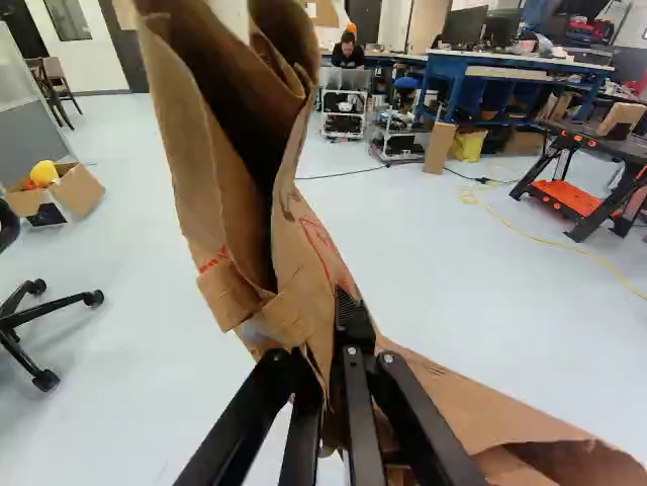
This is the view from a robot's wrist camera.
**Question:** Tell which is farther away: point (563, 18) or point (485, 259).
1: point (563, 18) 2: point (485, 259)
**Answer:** 1

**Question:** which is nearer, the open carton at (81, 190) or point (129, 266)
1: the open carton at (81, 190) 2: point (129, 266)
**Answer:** 2

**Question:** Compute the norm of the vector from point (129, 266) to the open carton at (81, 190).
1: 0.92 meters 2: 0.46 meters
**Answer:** 1

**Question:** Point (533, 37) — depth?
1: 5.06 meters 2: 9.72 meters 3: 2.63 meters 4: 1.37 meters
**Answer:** 3

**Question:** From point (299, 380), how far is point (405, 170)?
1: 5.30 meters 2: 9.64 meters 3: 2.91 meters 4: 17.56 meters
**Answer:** 3

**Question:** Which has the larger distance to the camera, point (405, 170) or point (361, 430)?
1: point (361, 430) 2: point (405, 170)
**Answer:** 2

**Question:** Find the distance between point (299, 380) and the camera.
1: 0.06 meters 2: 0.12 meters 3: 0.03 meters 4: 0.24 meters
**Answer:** 2

